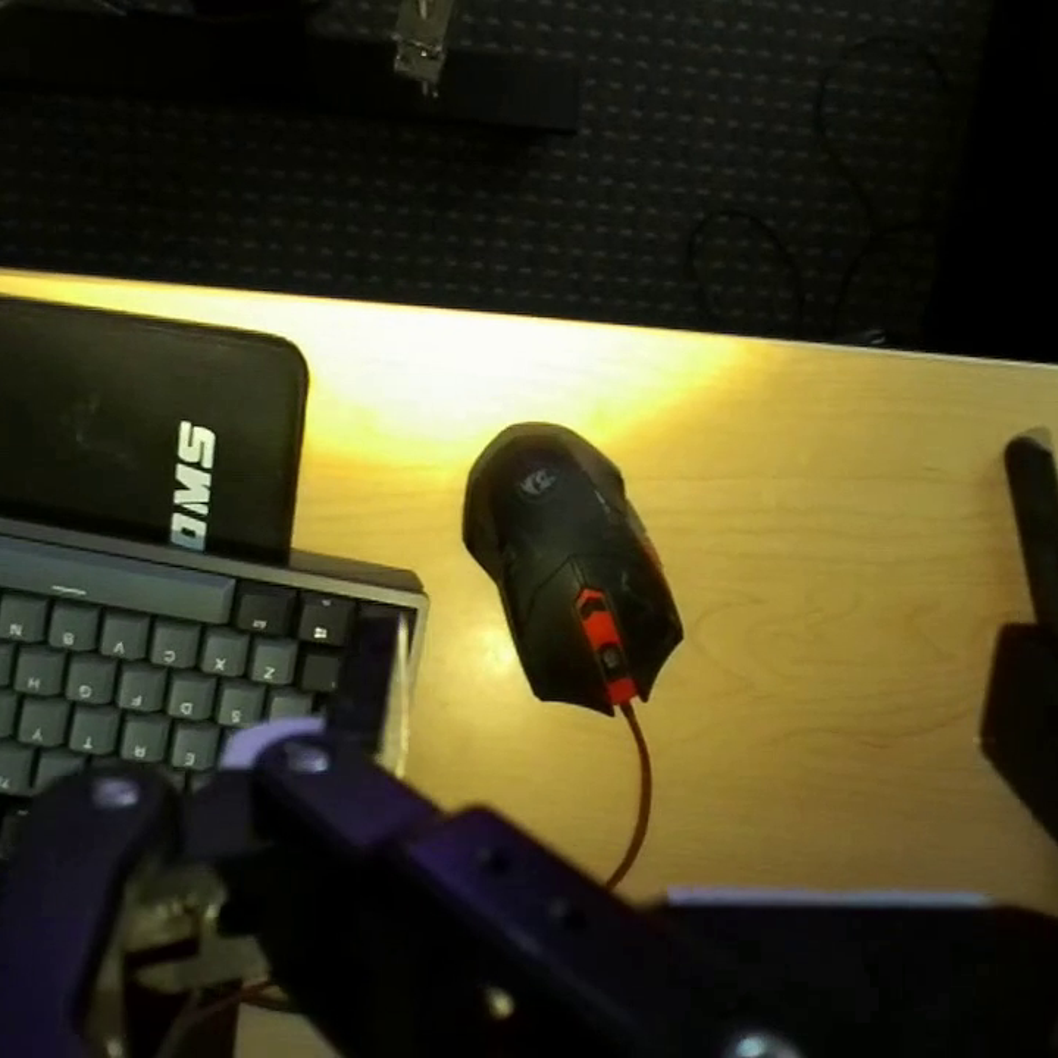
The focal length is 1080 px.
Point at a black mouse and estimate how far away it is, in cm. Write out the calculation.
Location: (557, 541)
Edges: (505, 429), (630, 700)
Size in pixels = sqrt((630 - 505)^2 + (700 - 429)^2) = 298 px
Real size: about 12.2 cm
Depth = focal length * real size / size in pixels = 1080 * 12.2 / 298 = 44.2 cm
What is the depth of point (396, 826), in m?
0.100
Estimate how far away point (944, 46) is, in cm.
119.3
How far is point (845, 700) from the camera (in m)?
0.479
